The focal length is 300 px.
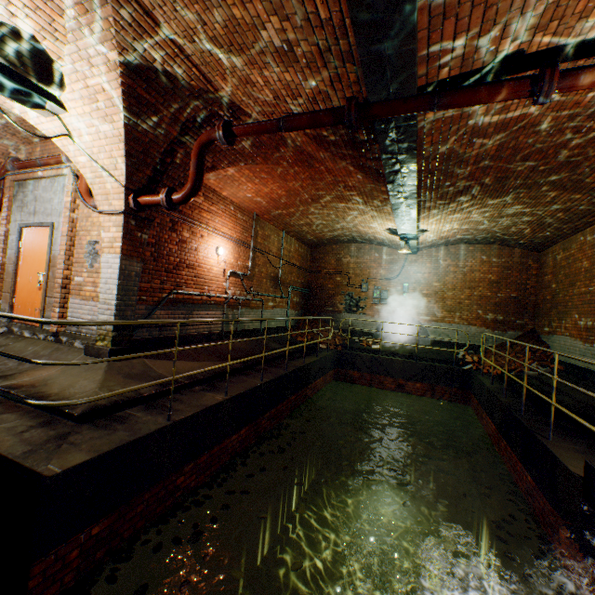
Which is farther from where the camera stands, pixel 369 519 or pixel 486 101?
pixel 369 519

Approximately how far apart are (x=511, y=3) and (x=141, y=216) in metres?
5.71

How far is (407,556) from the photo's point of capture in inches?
324

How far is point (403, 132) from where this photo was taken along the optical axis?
170 inches

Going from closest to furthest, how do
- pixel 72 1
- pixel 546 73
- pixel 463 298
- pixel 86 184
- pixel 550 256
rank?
pixel 546 73 → pixel 72 1 → pixel 86 184 → pixel 550 256 → pixel 463 298

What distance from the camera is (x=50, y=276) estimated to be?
6.16 metres

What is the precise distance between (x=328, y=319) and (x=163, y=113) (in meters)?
11.0

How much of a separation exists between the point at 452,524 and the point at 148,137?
1255 cm

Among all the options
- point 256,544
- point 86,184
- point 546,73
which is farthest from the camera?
point 256,544

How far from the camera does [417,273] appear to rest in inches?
510

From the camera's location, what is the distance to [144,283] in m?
6.00

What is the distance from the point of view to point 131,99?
4.23m

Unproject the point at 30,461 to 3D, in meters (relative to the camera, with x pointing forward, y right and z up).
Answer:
(2.74, -2.46, -1.51)

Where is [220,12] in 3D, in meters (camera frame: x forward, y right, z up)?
(3.22, -0.83, 3.08)

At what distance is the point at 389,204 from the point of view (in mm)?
7688

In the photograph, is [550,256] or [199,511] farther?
[550,256]

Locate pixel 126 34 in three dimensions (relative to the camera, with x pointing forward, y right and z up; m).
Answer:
(3.52, -2.02, 3.10)

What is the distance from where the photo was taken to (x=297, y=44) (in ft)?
11.1

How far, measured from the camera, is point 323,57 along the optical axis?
11.3 feet

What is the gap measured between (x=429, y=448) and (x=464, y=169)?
9.11 m

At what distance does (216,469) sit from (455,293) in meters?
11.3

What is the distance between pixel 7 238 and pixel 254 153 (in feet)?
19.6

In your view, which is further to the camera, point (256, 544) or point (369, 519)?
point (369, 519)
